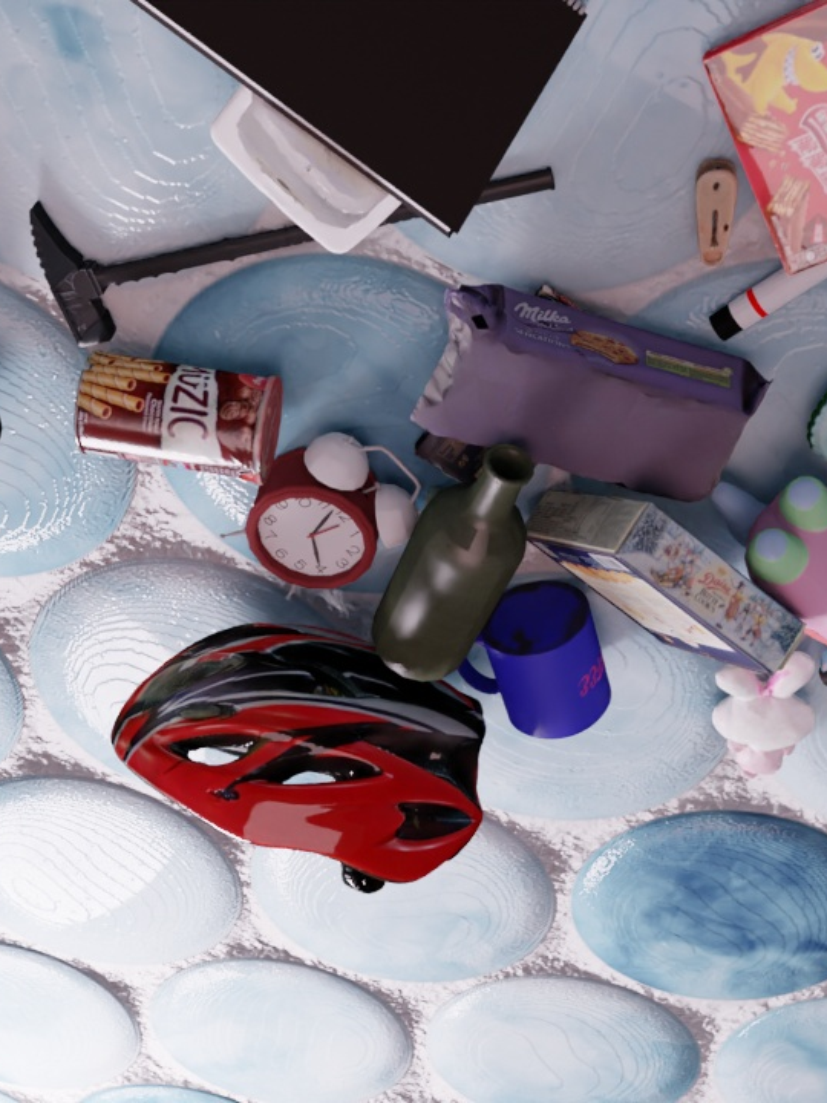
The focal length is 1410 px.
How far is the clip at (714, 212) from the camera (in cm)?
81.1
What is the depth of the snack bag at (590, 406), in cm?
86.3
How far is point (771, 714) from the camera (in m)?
1.036
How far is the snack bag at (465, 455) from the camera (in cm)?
91.0
